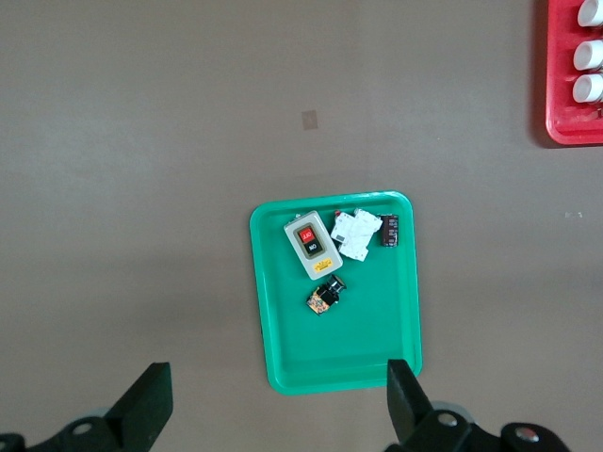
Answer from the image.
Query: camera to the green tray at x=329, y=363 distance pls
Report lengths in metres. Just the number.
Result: 0.64
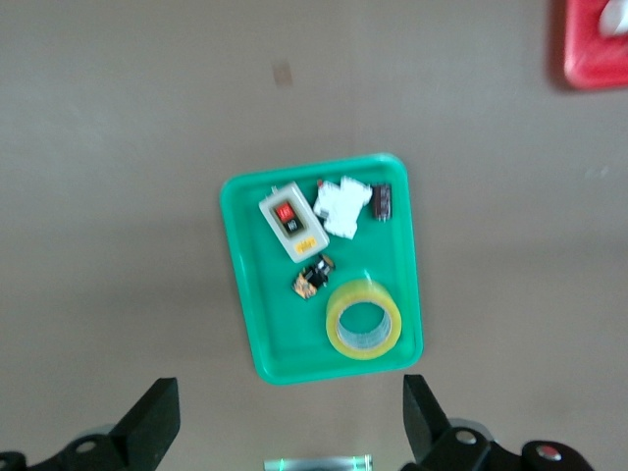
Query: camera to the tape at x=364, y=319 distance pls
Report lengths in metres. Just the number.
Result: 0.60
